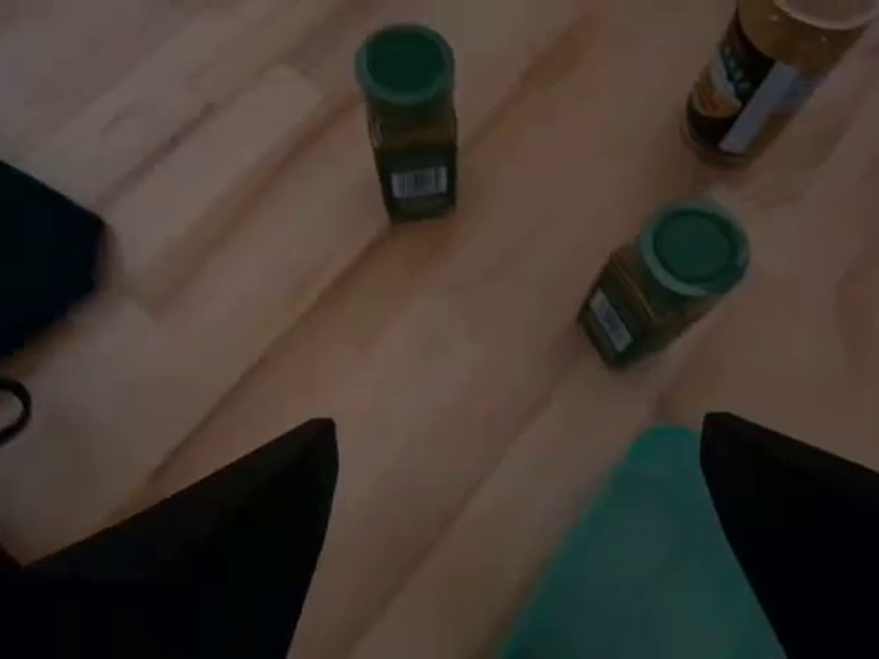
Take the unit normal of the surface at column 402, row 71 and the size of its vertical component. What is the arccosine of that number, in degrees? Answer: 3
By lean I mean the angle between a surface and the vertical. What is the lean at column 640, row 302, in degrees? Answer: 3
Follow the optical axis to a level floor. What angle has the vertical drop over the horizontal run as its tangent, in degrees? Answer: 73
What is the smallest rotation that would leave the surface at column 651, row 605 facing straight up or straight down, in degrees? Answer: 0
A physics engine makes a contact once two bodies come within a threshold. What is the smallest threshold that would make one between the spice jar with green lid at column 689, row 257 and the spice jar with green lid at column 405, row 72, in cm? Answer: 9
